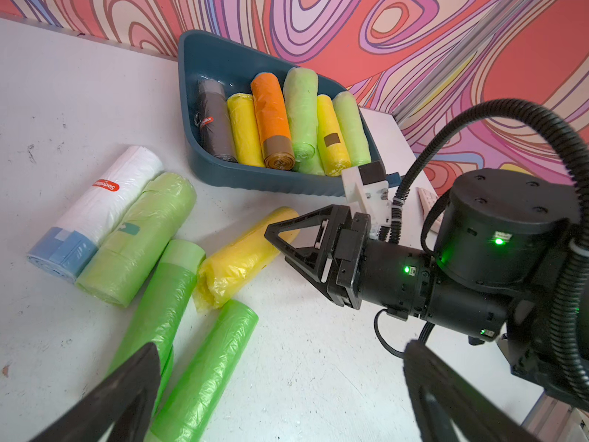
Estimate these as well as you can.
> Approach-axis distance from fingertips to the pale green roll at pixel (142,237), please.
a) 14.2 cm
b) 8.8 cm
a)
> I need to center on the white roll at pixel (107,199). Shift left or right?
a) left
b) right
a)
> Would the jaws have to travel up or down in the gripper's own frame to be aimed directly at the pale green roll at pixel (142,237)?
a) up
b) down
b)
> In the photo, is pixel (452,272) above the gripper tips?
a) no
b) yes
b)
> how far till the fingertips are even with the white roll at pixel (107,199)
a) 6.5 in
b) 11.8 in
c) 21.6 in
a)
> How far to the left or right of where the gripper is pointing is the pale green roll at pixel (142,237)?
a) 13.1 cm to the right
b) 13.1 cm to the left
b)
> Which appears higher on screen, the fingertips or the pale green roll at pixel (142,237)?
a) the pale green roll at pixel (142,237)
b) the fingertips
a)
